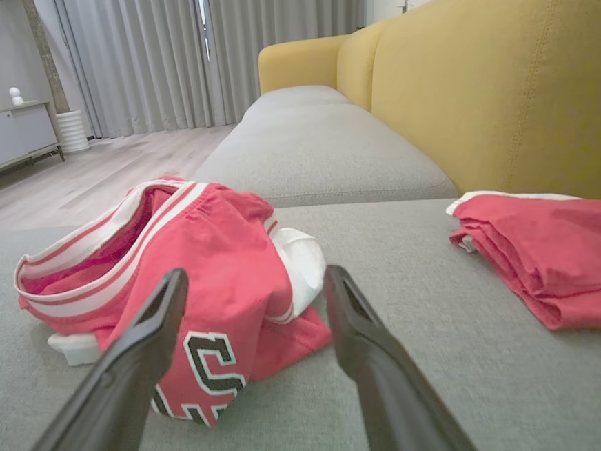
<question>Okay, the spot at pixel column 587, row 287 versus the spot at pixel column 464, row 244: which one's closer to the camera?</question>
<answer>the spot at pixel column 587, row 287</answer>
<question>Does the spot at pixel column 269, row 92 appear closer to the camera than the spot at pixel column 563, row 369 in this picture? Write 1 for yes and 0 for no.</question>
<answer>0</answer>
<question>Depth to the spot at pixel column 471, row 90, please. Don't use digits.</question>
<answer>six hundred fifty-five millimetres</answer>
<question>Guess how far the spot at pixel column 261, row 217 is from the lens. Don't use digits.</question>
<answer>two hundred seventy-one millimetres</answer>
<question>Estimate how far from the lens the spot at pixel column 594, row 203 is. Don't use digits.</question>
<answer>three hundred twenty-three millimetres</answer>
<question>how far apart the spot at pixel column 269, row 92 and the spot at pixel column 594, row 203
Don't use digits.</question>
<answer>two thousand five hundred sixty-three millimetres</answer>
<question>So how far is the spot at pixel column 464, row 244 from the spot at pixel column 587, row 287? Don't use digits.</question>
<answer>ninety-nine millimetres</answer>
